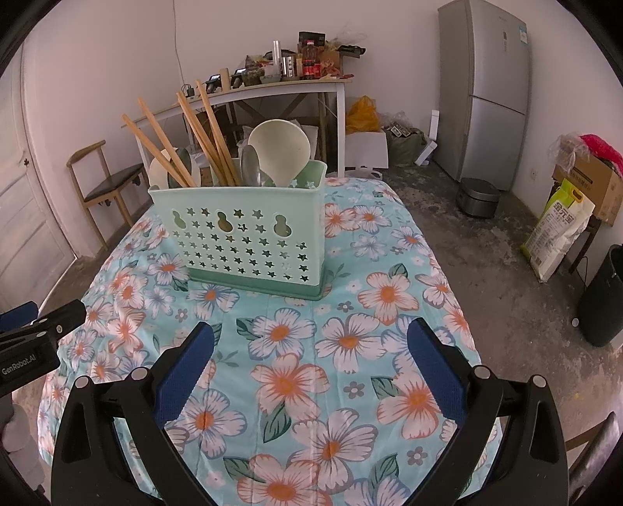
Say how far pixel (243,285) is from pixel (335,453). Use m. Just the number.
0.210
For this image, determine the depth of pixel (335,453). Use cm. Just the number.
14.3
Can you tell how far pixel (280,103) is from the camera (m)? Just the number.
1.715
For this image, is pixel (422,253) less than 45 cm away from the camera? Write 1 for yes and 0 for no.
1
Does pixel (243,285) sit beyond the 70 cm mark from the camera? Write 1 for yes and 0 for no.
0
